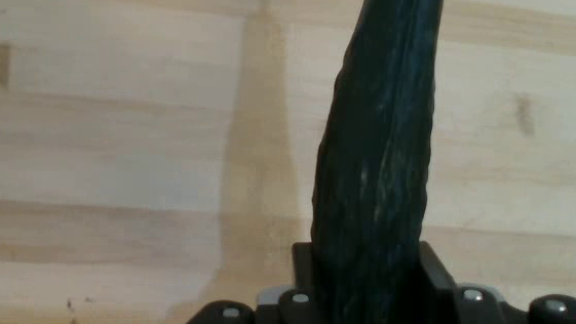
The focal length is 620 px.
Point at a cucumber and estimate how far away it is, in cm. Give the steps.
Position in the image: (382, 151)
Edges: (321, 141), (430, 151)
Span in the image = sqrt((430 - 321)**2 + (151 - 141)**2) = 109 px
True span ~ 2.8 cm
Distance = focal length * true span / span in the image = 620 * 2.8 / 109 = 15.9 cm
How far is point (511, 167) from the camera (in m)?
0.307
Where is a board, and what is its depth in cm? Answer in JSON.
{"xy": [73, 162], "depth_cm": 26.8}
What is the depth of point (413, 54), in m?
0.154
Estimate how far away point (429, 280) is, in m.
0.150
